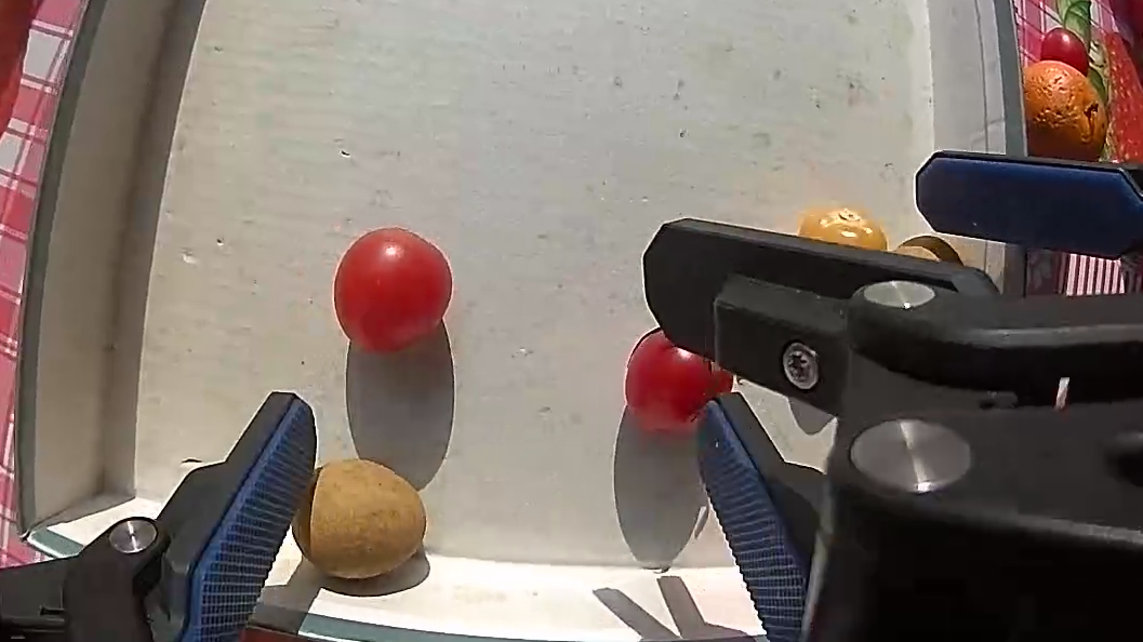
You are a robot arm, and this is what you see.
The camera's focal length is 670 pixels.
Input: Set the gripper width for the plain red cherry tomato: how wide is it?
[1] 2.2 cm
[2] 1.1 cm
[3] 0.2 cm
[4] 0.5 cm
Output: 1
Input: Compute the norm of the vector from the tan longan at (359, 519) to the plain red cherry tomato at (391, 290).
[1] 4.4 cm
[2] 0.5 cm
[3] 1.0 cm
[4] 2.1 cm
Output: 1
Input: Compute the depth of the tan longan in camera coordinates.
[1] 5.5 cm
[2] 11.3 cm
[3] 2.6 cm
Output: 2
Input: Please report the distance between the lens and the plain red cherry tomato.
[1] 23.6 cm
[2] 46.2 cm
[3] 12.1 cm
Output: 3
